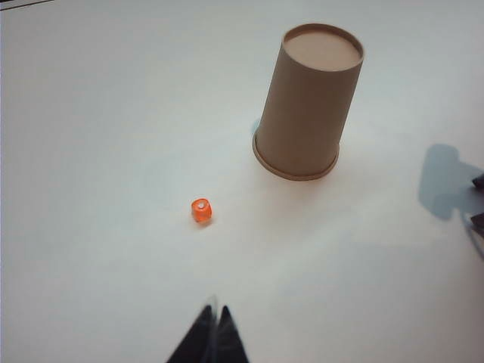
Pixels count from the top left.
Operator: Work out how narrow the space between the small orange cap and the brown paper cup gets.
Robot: about 6.0 cm
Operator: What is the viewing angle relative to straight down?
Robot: about 37 deg
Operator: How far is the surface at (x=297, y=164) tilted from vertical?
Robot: about 7 deg
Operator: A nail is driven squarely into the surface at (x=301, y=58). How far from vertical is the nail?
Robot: about 8 deg
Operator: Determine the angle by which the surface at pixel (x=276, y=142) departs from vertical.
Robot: about 6 deg
